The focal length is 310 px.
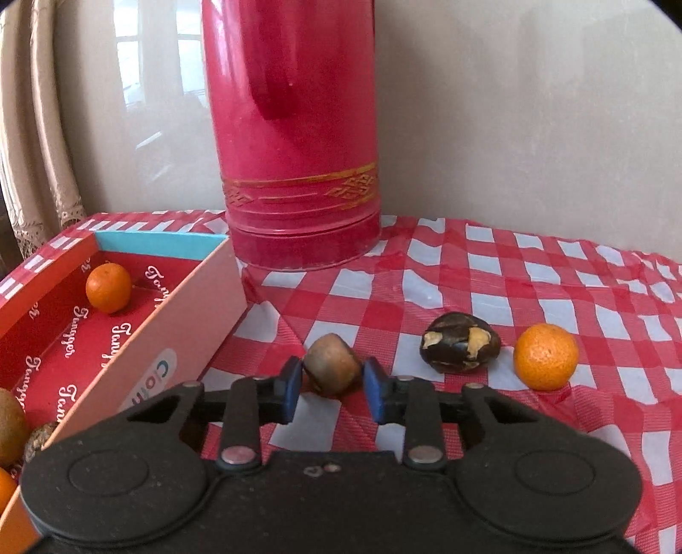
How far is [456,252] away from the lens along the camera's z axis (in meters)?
0.265

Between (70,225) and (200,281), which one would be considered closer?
(200,281)

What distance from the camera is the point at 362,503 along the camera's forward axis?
0.045m

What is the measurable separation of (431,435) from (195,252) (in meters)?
0.192

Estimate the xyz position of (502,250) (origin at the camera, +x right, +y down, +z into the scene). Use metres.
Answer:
(0.161, -0.037, 0.268)

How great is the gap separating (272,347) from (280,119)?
0.150 m

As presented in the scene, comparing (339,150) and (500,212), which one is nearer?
(339,150)

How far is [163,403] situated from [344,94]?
21.6 cm

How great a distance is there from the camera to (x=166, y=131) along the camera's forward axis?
1.259 ft

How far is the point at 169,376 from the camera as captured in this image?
0.470 ft

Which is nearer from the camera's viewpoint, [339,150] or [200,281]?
[200,281]

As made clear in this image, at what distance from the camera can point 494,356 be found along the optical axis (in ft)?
0.483

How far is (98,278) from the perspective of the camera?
0.201 meters

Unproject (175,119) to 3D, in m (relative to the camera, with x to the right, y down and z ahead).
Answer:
(-0.225, -0.245, 0.369)

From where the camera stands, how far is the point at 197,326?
0.164m

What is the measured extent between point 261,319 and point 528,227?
309 mm

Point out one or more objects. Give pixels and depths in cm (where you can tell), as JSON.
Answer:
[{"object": "kiwi", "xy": [9, 420]}, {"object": "tall red thermos", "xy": [299, 141], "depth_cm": 20.3}, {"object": "checked tablecloth", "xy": [533, 273], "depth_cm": 23.3}, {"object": "red box", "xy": [179, 324], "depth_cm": 14.8}, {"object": "orange", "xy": [546, 356], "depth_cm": 13.1}, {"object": "small brown fruit", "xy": [333, 369], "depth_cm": 14.7}]

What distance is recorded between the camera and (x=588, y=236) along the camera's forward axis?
28.9cm
